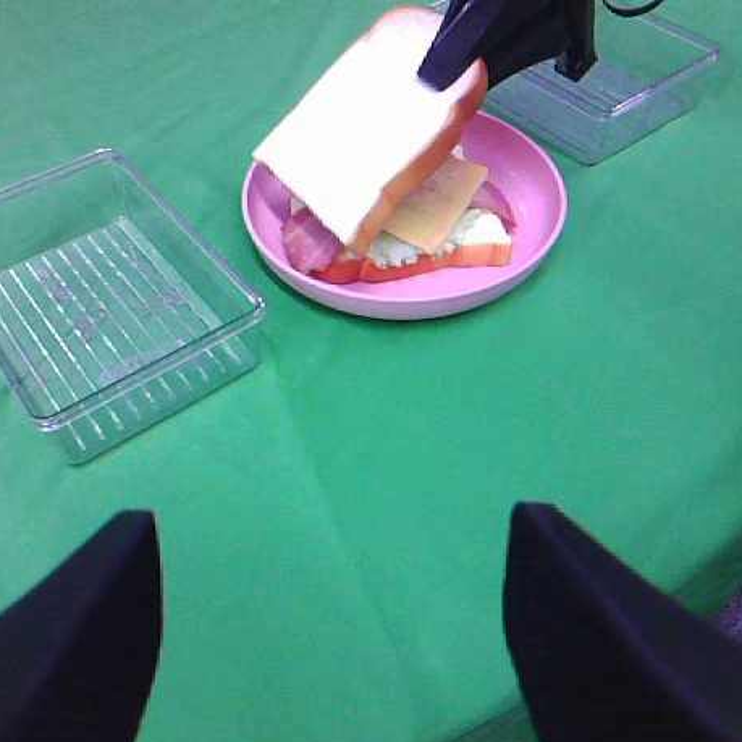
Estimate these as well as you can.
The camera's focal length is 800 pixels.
depth from camera for the sandwich
A. 384.1 centimeters B. 92.0 centimeters C. 45.0 centimeters D. 187.9 centimeters
C. 45.0 centimeters
In which direction and by how much should the end effector translate sideways to align with the sandwich?
A. right: 4.0 centimeters B. left: 4.0 centimeters
A. right: 4.0 centimeters
